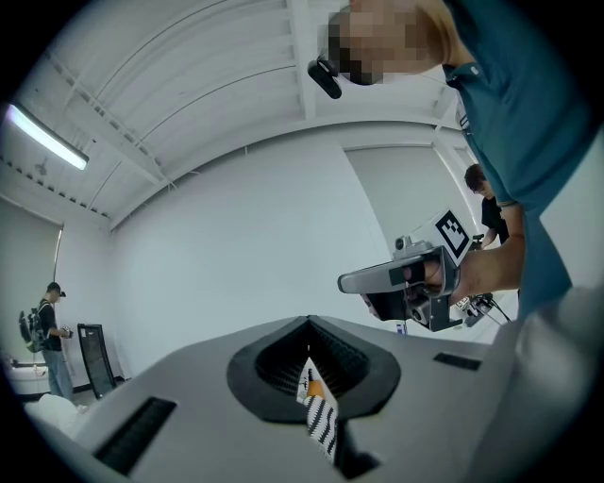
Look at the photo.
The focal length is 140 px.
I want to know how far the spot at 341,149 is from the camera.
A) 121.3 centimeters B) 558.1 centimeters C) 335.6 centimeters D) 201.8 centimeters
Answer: A
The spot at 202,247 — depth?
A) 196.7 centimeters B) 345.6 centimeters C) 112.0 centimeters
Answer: C
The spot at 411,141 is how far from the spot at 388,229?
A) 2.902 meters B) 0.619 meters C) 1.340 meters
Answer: C
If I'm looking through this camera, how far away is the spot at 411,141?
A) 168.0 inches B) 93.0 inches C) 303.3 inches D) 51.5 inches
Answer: D
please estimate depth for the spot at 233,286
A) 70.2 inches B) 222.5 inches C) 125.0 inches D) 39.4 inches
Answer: D
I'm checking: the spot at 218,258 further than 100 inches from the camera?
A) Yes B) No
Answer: B
